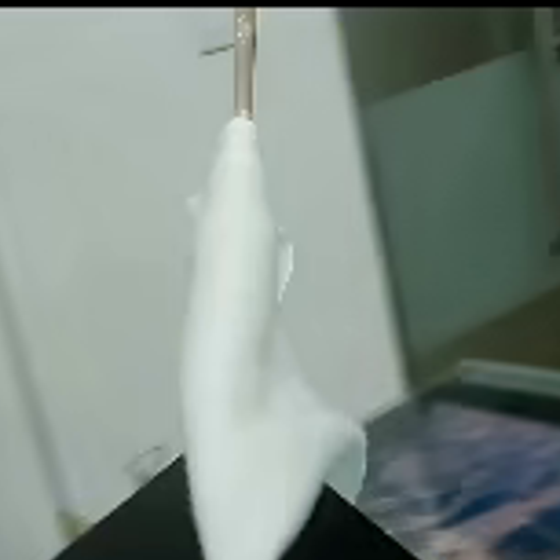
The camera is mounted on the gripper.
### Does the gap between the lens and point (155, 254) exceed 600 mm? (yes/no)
yes

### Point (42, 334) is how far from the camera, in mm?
Seen from the camera, point (42, 334) lies at a depth of 1111 mm.

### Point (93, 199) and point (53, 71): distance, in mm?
Between point (93, 199) and point (53, 71), the distance is 166 mm.

